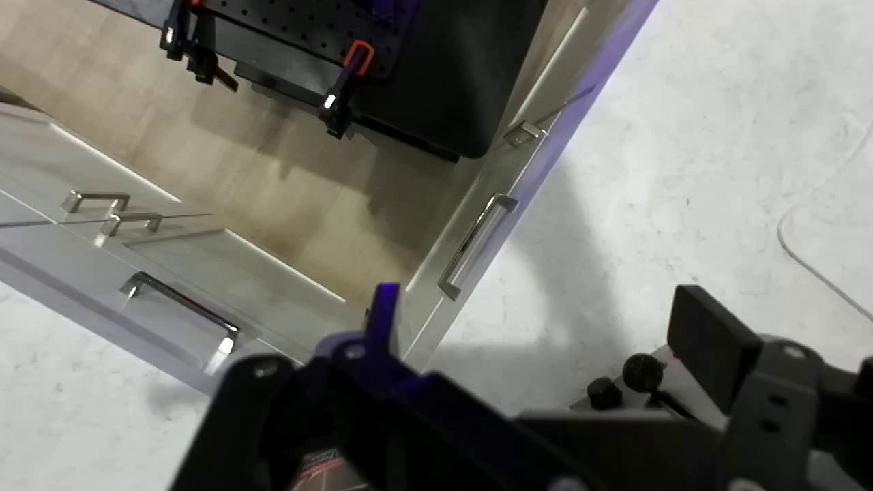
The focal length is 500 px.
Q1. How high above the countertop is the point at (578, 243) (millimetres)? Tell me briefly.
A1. It's 0 mm up.

